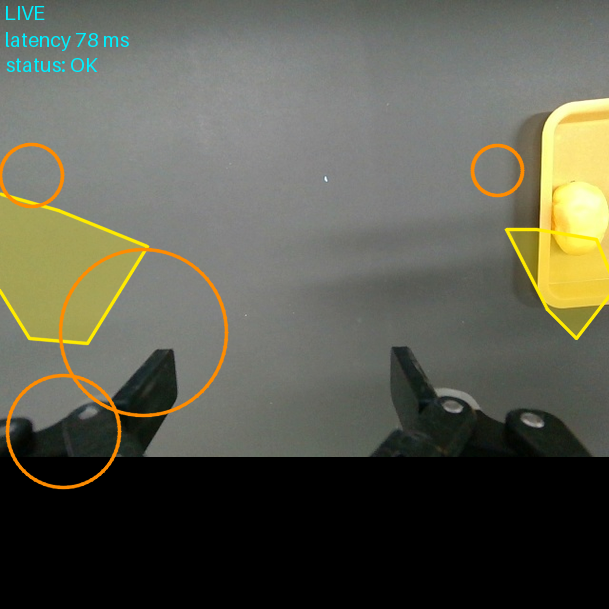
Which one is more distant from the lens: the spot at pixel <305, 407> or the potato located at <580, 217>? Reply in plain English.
Looks like the spot at pixel <305, 407>.
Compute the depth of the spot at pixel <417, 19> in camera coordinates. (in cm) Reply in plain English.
Depth: 44.7 cm.
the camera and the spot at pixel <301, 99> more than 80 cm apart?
No.
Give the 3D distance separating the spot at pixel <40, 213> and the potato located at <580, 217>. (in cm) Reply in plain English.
69.2 cm or so.
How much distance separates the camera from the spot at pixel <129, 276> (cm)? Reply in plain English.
Approximately 51.1 cm.
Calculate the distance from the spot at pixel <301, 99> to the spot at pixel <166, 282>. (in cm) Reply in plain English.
Somewhere around 30.7 cm.
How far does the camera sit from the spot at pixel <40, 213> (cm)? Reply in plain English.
The camera is 49.4 cm from the spot at pixel <40, 213>.
